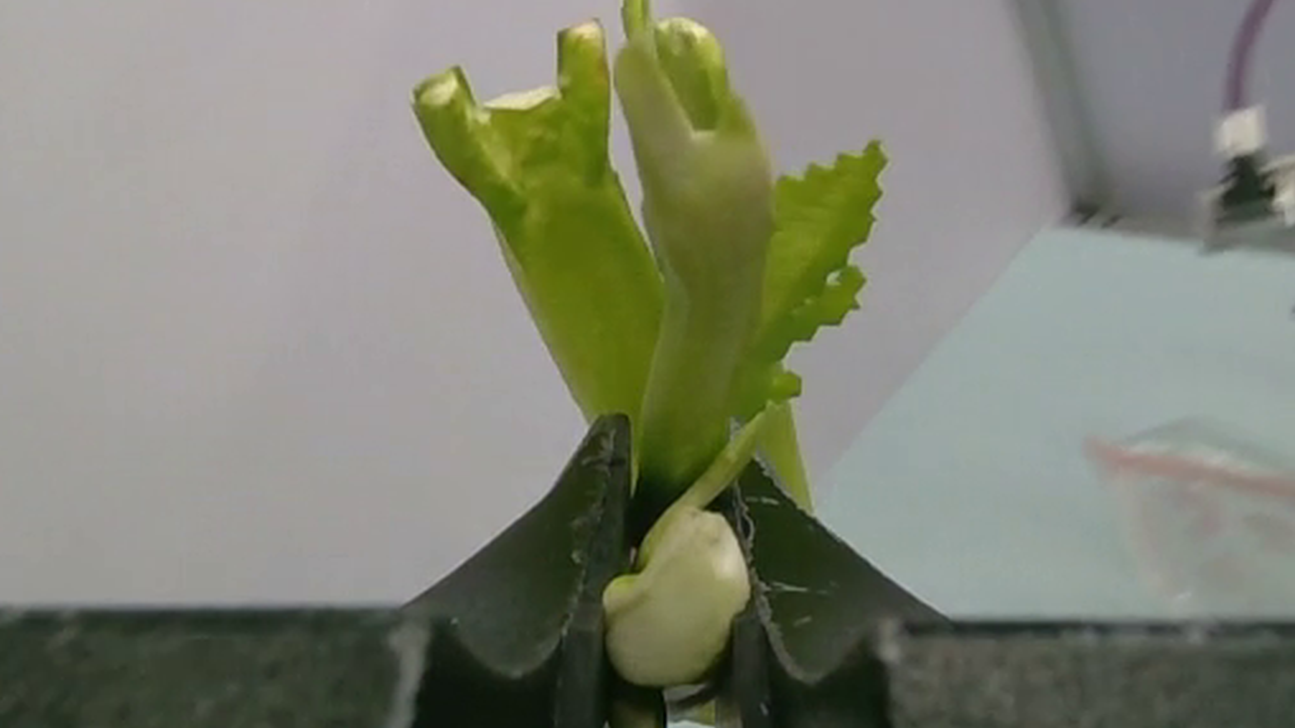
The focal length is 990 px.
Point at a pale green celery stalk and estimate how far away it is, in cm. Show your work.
Pixel: (530, 154)
Opposite edges: (516, 95), (627, 413)
Span in pixels = √((627 - 516)² + (413 - 95)²) = 337 px
True span ≈ 4.8 cm
Distance = focal length · true span / span in pixels = 990 · 4.8 / 337 = 14.1 cm
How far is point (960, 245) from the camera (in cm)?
102.4
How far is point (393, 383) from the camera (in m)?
0.675
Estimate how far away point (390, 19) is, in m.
0.630
